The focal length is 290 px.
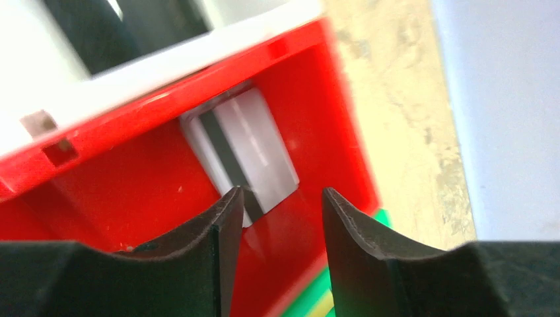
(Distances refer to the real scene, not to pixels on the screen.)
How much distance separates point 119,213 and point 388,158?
0.264 metres

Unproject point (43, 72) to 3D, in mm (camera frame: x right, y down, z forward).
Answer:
(-117, -44, 137)

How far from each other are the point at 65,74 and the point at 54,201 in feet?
0.211

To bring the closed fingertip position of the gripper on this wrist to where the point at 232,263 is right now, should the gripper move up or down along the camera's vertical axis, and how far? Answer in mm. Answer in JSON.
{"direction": "down", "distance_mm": 25}

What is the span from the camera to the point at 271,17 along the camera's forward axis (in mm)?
125

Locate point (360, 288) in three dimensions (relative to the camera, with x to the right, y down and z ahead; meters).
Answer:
(0.019, 0.031, 0.071)

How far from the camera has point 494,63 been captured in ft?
1.179

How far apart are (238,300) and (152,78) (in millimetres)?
128

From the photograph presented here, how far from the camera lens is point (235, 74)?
11.5cm

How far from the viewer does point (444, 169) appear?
0.403m

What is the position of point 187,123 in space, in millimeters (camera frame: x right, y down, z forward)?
(-60, -24, 175)

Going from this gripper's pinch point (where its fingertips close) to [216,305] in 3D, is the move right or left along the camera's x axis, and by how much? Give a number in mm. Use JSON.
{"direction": "left", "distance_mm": 20}

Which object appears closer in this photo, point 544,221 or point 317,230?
point 317,230

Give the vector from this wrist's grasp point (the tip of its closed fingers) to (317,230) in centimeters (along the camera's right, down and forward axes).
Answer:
(2.3, 2.9, 3.7)

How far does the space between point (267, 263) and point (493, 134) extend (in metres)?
0.402

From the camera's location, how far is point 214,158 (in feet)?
0.615

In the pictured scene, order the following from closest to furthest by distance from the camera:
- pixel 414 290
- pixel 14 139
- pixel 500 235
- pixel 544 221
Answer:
pixel 414 290, pixel 14 139, pixel 544 221, pixel 500 235

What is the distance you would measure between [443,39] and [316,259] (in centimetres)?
35.0

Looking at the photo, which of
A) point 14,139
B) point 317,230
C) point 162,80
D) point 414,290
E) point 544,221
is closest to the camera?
point 414,290

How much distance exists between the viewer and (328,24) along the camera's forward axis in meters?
0.244

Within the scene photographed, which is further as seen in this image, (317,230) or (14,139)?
(317,230)

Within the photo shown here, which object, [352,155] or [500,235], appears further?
[500,235]

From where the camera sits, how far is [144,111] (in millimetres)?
97

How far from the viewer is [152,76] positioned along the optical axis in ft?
0.323

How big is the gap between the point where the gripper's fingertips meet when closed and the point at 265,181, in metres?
0.064

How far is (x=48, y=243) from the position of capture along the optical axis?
0.112 feet

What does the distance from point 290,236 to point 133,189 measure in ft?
0.340
